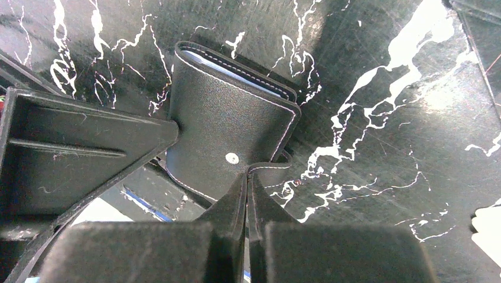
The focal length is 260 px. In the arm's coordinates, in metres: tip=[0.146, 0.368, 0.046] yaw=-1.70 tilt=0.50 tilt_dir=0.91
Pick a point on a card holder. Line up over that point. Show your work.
Card holder: pixel (235, 113)
Spot straight below the gripper: (255, 165)
Gap right in the image ≈ -0.011 m
Gap up in the image ≈ 0.034 m
Image right, in the arm's axes = (cos(yaw), sin(yaw)) = (cos(-1.70), sin(-1.70)) = (-0.129, -0.992)
Image up, in the arm's axes = (-sin(yaw), cos(yaw)) = (0.992, -0.129)
Move = gap right × image right + gap up × image up = -0.011 × (-0.129, -0.992) + 0.034 × (0.992, -0.129) = (0.035, 0.007) m
New position = tip + move = (0.146, 0.368) + (0.035, 0.007) = (0.181, 0.375) m
Length of the move = √(0.035² + 0.007²) = 0.036 m
Already lined up (within 0.02 m)? 0.036 ≥ 0.02, so no
